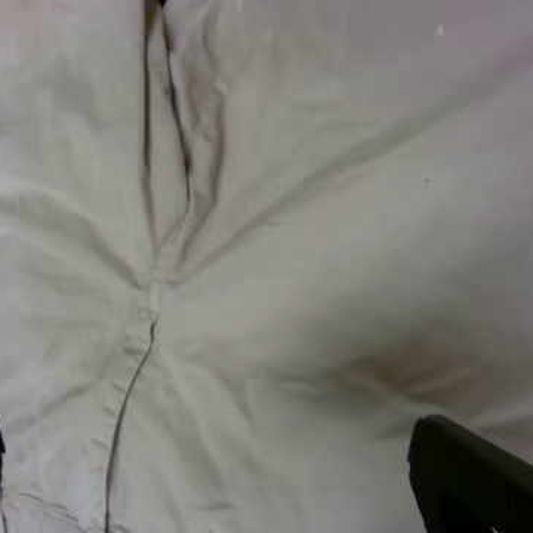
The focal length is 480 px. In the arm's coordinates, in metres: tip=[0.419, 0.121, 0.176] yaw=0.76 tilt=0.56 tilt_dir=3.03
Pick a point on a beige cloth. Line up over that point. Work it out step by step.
Beige cloth: pixel (313, 252)
Where the gripper would land: (328, 325)
Offset right in the image ≈ -0.010 m
Offset up in the image ≈ 0.041 m
Image right, in the arm's axes = (cos(yaw), sin(yaw)) = (cos(0.76), sin(0.76)) = (0.725, 0.689)
Image up, in the arm's axes = (-sin(yaw), cos(yaw)) = (-0.689, 0.725)
Move = offset right * image right + offset up * image up = -0.010 * (0.725, 0.689) + 0.041 * (-0.689, 0.725) = (-0.035, 0.023) m
New position = tip + move = (0.419, 0.121) + (-0.035, 0.023) = (0.384, 0.144) m
Length of the move = sqrt((-0.035)^2 + 0.023^2) = 0.042 m
Already lined up (within 0.02 m)? 0.042 >= 0.02, so no
